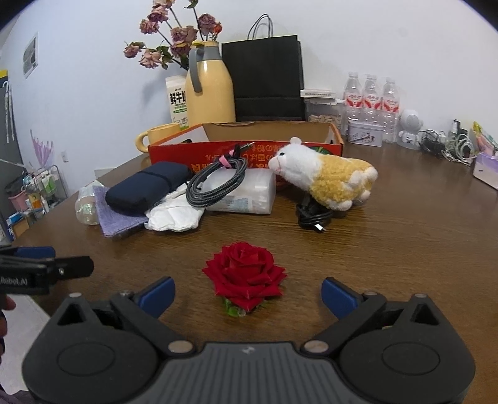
Prompt: Toward the red rose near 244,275 in the image: is the white toy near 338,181 moved up or down?
A) up
B) down
Response: B) down

Prompt: quick one: does the white toy move right or left to get to the orange cardboard box near 194,146?
A) right
B) left
Response: B) left

Prompt: what move in the camera's directions, left/right, up/down and forward/back, gets the red rose near 244,275 to where the orange cardboard box near 194,146 is?
A) 0.084 meters to the right, 0.162 meters down and 0.184 meters forward
B) 0.084 meters to the left, 0.162 meters down and 0.184 meters forward
C) 0.084 meters to the right, 0.162 meters up and 0.184 meters forward
D) 0.084 meters to the left, 0.162 meters up and 0.184 meters forward
Response: D) 0.084 meters to the left, 0.162 meters up and 0.184 meters forward

